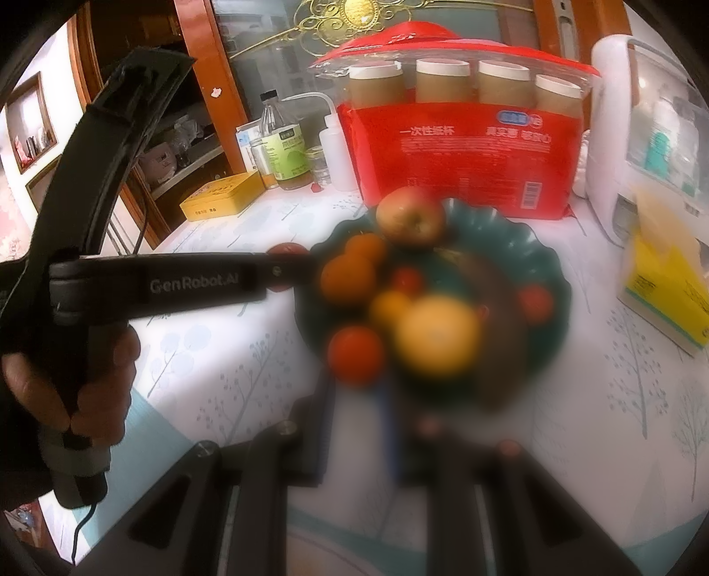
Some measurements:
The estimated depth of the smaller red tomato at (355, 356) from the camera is 4.5 inches.
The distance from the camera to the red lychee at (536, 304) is 6.6 inches.
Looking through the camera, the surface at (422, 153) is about 9.8 inches away.
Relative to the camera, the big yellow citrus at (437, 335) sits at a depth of 5.9 inches.
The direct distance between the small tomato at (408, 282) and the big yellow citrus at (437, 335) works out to 2.7 inches.
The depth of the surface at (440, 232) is 9.5 inches.
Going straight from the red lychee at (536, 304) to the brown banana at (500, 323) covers 1.8 inches.
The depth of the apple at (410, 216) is 9.2 inches.
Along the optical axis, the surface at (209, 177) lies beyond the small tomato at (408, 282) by 41.0 inches.
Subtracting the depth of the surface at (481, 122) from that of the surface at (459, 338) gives -2.2 inches.
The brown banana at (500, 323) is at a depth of 6.1 inches.
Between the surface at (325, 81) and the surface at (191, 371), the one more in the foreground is the surface at (191, 371).
